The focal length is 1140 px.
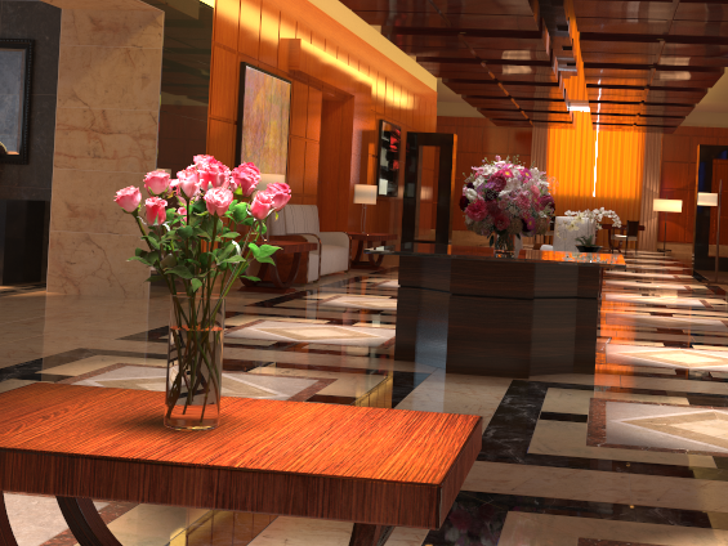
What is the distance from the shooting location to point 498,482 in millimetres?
4391

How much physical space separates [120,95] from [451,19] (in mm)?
4463

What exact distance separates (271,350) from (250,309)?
2.73m

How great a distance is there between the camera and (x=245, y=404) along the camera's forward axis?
2.85 meters

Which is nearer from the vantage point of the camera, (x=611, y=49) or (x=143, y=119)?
(x=143, y=119)

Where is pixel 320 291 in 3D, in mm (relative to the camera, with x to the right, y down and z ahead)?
(-481, 203, 12841)

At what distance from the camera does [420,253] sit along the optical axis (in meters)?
6.97

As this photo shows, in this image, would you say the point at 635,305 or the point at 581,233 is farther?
the point at 581,233

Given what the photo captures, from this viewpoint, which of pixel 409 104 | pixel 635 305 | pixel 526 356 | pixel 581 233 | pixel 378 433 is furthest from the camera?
pixel 409 104

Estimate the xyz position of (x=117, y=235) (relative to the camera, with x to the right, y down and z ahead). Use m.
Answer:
(-2.34, -0.37, 11.11)

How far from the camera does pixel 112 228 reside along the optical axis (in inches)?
438

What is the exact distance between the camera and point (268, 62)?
14380 millimetres

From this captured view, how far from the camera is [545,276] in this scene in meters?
7.16

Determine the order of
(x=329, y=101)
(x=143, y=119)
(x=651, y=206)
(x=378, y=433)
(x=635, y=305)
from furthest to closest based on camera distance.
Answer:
(x=651, y=206)
(x=329, y=101)
(x=635, y=305)
(x=143, y=119)
(x=378, y=433)

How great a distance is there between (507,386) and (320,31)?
1110 centimetres

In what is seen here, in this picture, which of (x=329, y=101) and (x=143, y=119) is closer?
(x=143, y=119)

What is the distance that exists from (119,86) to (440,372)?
5.37 metres

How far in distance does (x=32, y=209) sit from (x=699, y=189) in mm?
14234

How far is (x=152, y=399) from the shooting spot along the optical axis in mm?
2868

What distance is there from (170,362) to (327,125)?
16.4 m

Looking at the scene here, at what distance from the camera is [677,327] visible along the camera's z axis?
10.6 meters

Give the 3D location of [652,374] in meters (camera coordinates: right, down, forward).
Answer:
(1.90, 0.67, 7.47)

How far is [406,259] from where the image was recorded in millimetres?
7541
